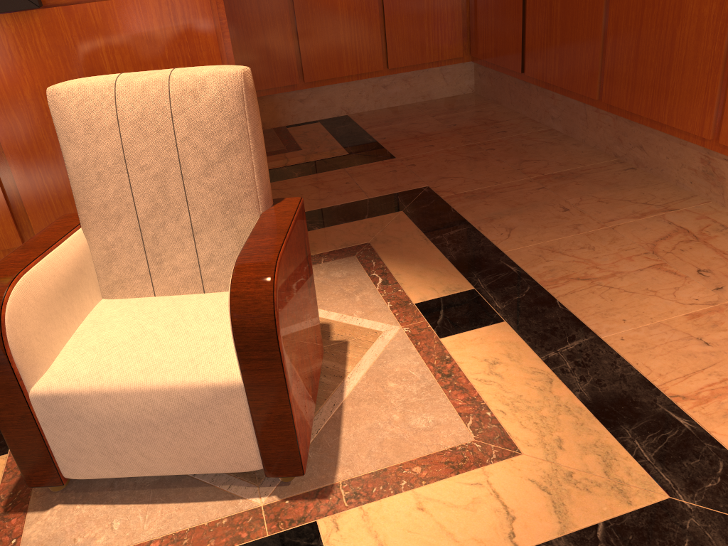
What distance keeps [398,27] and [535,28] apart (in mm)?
1071

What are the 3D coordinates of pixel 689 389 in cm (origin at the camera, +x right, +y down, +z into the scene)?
(93, 40, 179)

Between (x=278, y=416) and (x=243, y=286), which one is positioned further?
(x=278, y=416)

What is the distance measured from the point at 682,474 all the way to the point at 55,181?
2083 mm

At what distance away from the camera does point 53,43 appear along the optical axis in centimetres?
198

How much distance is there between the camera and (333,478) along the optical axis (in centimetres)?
163

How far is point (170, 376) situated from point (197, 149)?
1.93ft

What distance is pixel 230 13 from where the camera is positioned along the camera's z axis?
4.12 meters

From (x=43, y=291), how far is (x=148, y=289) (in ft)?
0.97

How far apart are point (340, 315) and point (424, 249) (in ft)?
1.87

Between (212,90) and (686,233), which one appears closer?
(212,90)

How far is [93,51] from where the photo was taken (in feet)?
6.64

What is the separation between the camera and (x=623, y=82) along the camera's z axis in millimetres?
3144

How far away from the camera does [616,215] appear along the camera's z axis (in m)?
2.80

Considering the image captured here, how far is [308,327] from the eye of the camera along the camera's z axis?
179cm

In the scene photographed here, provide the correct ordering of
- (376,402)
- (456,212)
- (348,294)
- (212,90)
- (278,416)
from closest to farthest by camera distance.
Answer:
(278,416), (212,90), (376,402), (348,294), (456,212)

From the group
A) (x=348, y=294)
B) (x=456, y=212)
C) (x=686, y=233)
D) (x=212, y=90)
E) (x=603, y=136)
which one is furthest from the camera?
(x=603, y=136)

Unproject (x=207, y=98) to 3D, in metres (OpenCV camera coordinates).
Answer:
(-0.40, -0.39, 1.63)

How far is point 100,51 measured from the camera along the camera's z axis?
2.03m

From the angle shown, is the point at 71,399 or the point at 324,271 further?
the point at 324,271

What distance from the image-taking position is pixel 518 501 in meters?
1.51

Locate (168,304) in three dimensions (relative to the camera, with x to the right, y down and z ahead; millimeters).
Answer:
(-536, 156, 1730)

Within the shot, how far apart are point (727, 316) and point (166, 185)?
5.94ft
